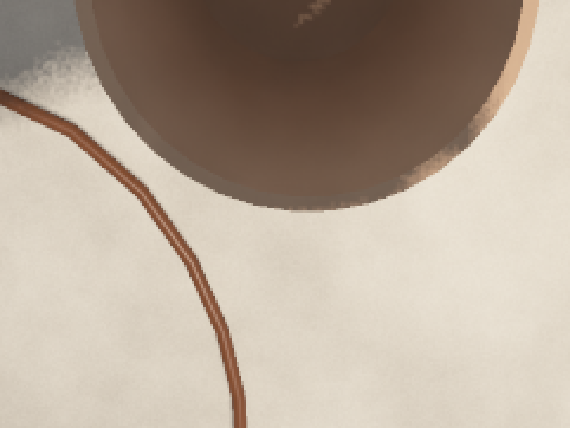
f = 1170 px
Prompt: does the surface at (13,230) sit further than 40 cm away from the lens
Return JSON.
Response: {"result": false}

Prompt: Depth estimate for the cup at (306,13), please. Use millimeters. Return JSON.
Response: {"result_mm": 305}

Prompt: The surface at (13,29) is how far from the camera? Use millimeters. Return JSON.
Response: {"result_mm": 310}

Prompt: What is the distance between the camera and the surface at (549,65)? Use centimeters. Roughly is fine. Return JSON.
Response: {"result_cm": 31}

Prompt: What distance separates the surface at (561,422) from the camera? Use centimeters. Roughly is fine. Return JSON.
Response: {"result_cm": 34}

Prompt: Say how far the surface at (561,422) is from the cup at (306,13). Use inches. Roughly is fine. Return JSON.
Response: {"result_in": 6}

